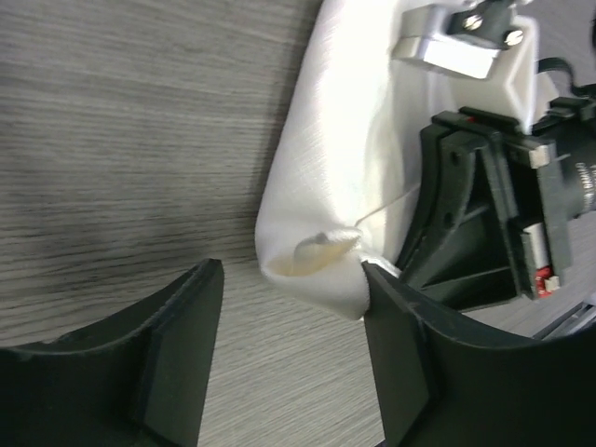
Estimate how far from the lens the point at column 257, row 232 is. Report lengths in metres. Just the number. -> 0.165
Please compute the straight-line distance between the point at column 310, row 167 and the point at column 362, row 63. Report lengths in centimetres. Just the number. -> 5.9
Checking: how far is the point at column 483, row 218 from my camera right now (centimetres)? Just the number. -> 19.1
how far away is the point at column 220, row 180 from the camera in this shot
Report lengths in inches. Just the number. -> 6.1
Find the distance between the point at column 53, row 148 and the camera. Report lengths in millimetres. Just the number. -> 116
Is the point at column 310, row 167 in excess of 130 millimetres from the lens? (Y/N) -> Y.
